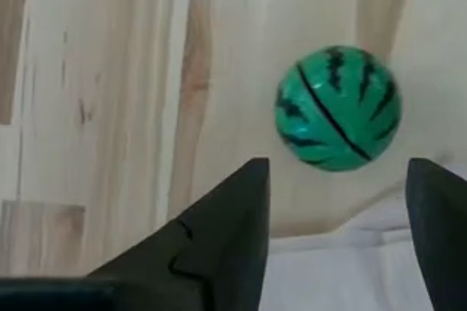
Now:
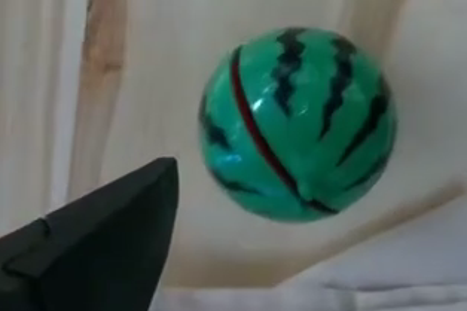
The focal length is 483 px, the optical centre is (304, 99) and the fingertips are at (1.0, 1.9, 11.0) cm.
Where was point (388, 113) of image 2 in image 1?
[397, 93]
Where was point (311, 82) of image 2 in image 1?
[350, 74]
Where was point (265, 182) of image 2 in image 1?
[326, 135]
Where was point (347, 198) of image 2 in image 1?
[377, 147]
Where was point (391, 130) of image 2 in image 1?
[400, 103]
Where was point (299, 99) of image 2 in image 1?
[344, 83]
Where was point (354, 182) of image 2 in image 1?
[381, 133]
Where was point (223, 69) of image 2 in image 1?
[291, 71]
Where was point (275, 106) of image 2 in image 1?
[330, 87]
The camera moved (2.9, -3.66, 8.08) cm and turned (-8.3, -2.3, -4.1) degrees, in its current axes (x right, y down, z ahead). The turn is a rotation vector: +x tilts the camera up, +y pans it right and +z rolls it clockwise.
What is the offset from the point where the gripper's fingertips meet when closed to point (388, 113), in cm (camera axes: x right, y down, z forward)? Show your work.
Match in image 1: (397, 93)
Lens distortion: small
Corrected for the turn = (397, 93) rotated by (8.3, 2.3, 4.1) degrees = (421, 30)
Parallax in y = 30 - 113 = -83 px
Pixels from centre = 30 - 99 = -69 px
Depth = (focal length * move down - pixels from centre * move ahead) / parallax = (483 * (-3.66) - (-69) * 8.08) / (-83) = (-1767.78 - (-557.52)) / (-83) = -1210.26 / (-83) = 14.6 cm
Right of the camera = (x - centre x) * depth / focal length = (388 - 304) * 14.6 / 483 = 2.5 cm
Down from the camera = (y - centre y) * depth / focal length = (113 - 99) * 14.6 / 483 = 0.4 cm
Offset = (right, down, depth) - fingertips = (2.5, 0.4, 14.6) - (1.0, 1.9, 11.0) = (1.5, -1.5, 3.6) cm
Between the fingers? no
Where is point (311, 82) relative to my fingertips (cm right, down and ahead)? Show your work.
Match in image 1: (350, 74)
Lens distortion: small
Corrected for the turn = (350, 74) rotated by (8.3, 2.3, 4.1) degrees = (375, 7)
Parallax in y = 7 - 82 = -75 px
Pixels from centre = 7 - 99 = -92 px
Depth = (focal length * move down - pixels from centre * move ahead) / parallax = (483 * (-3.66) - (-92) * 8.08) / (-75) = (-1767.78 - (-743.36)) / (-75) = -1024.42 / (-75) = 13.7 cm
Right of the camera = (x - centre x) * depth / focal length = (311 - 304) * 13.7 / 483 = 0.2 cm
Down from the camera = (y - centre y) * depth / focal length = (82 - 99) * 13.7 / 483 = -0.5 cm
Offset = (right, down, depth) - fingertips = (0.2, -0.5, 13.7) - (1.0, 1.9, 11.0) = (-0.8, -2.4, 2.7) cm
Between the fingers? no
